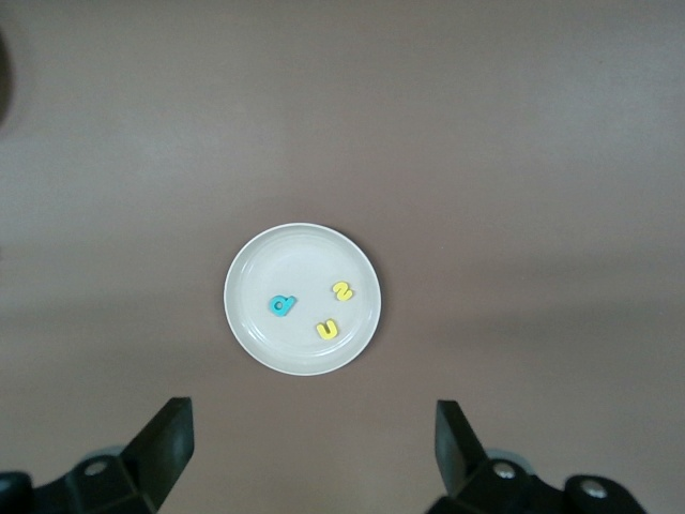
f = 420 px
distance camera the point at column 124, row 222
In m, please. 0.544 m
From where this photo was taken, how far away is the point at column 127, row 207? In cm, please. 54.0 cm
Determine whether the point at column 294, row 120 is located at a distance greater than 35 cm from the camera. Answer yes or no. Yes
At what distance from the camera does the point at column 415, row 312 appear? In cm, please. 53.7 cm
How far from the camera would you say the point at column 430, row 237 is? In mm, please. 519 mm
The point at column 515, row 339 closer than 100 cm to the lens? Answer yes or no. Yes
